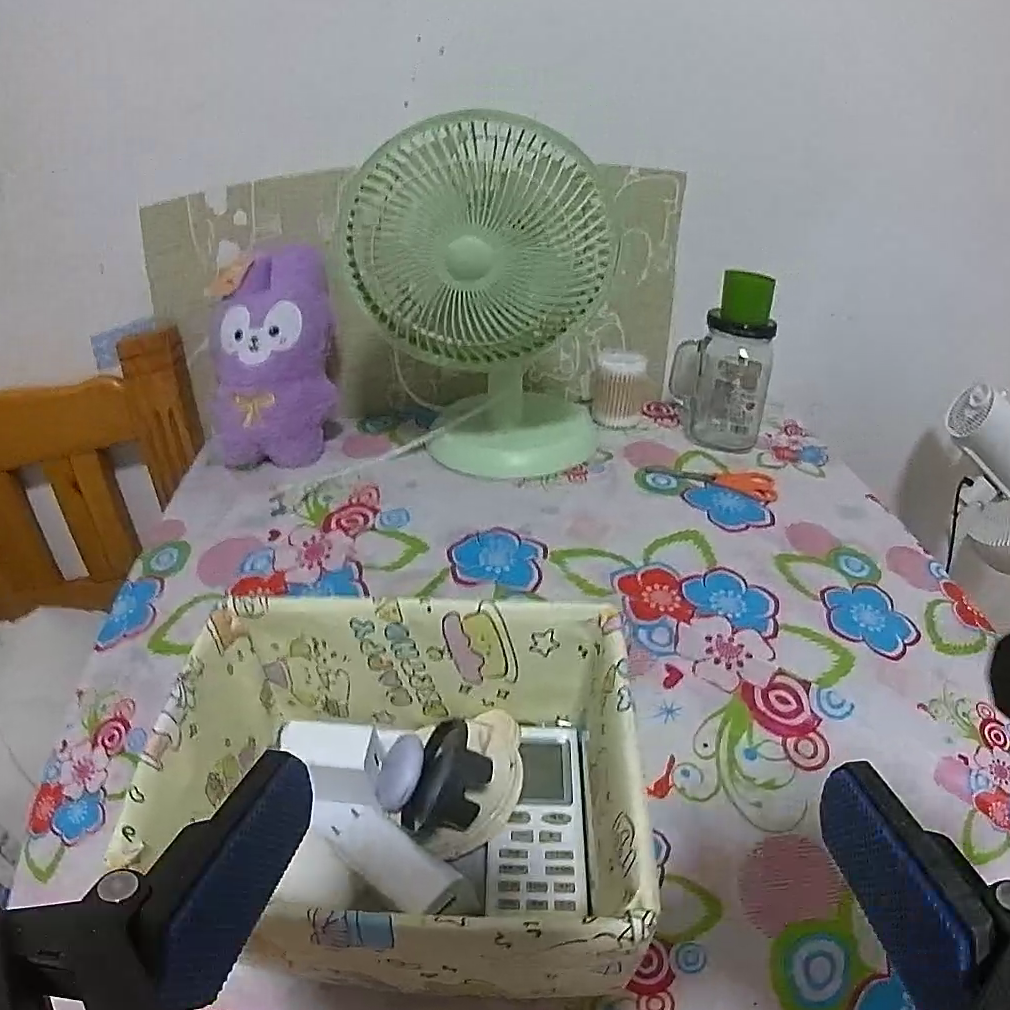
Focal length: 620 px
(1) If the robot turns its camera a little to the right, does the white adapter move toward the middle of the view?
Solution: no
(2) If the green lid and the white remote control were towed in a line straight toward the camera, would the white remote control be in front?
Solution: yes
(3) From the camera's view, is the claim 'the white remote control is not right of the purple plush toy' mistaken?
Solution: yes
(4) Imagine looking back at the camera from the far side of the scene. Would the green desk fan be on your left or right compared to the purple plush toy?
Solution: left
(5) If this photo were printed and then turned round through a full circle, which side would the white adapter be on, right or left?
Solution: left
(6) Suppose the white cylindrical gadget is to be moved into the green lid's column of the photo. Is the needed shift toward the left?
Solution: no
